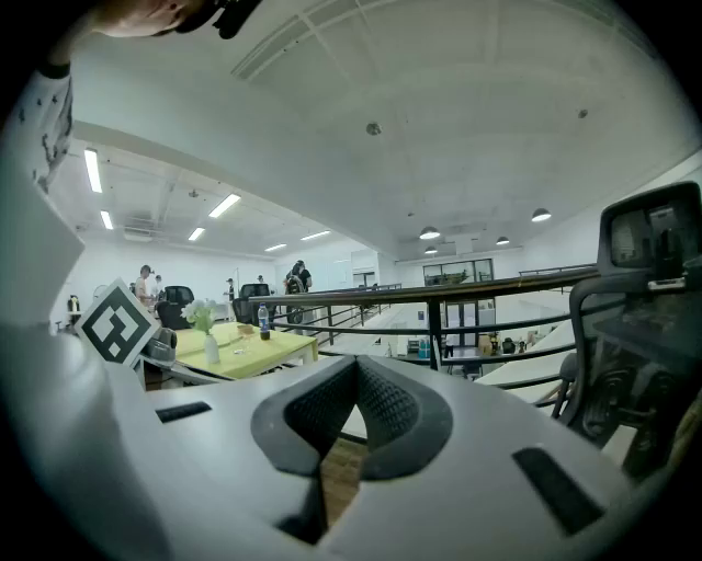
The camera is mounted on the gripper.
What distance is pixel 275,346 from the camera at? 830 millimetres
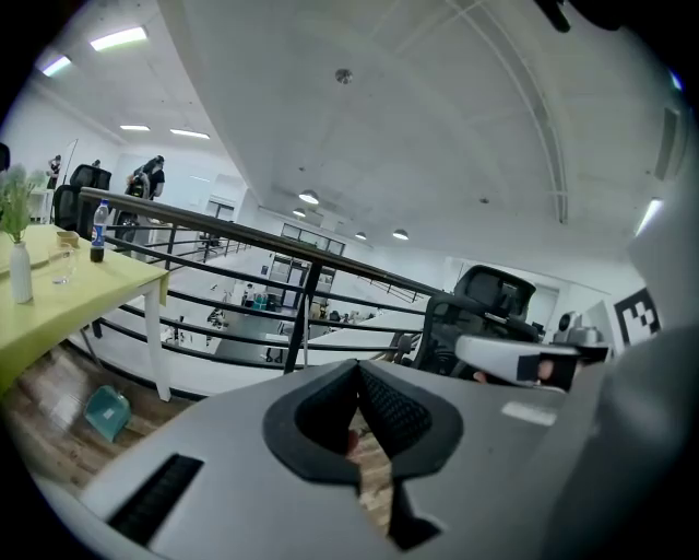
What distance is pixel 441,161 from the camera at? 2469 millimetres
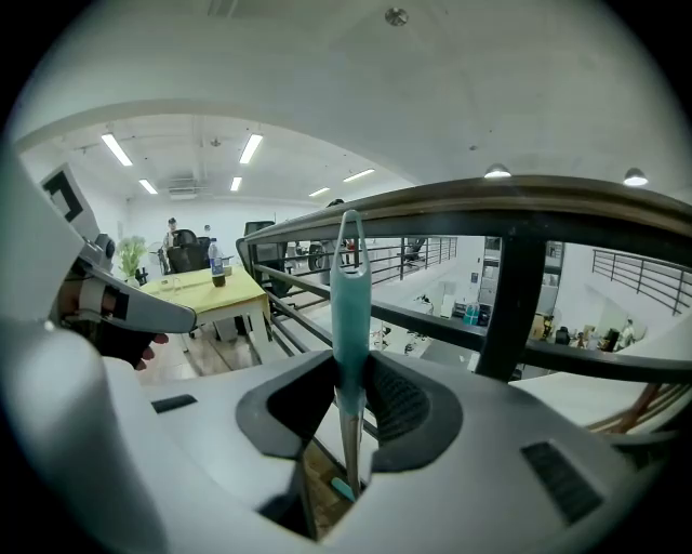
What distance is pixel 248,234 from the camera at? 1426 millimetres
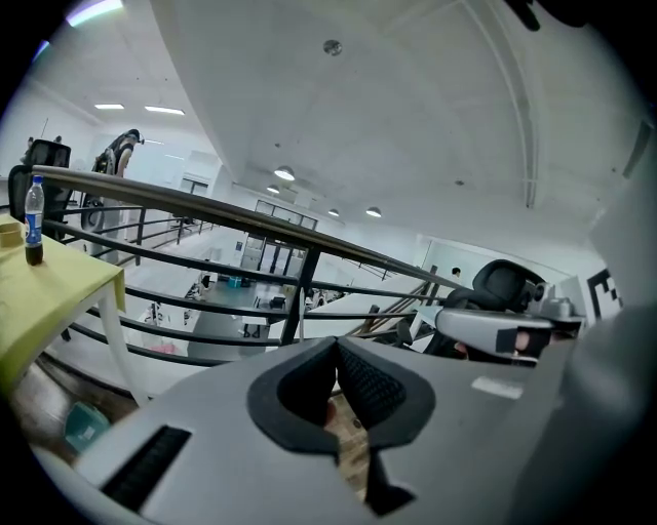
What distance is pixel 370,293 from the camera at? 919 millimetres
